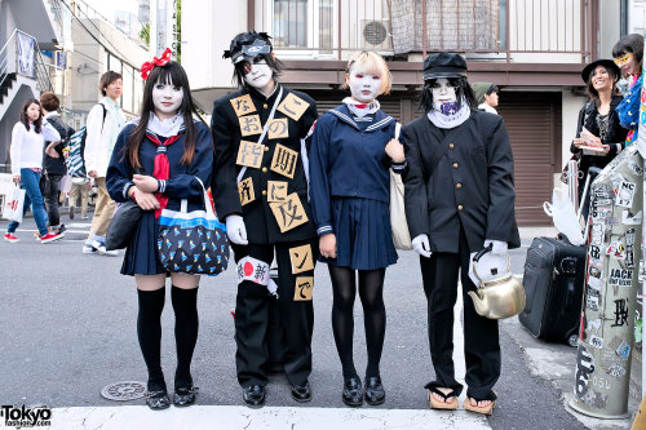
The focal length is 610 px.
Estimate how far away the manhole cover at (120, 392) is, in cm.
353.9
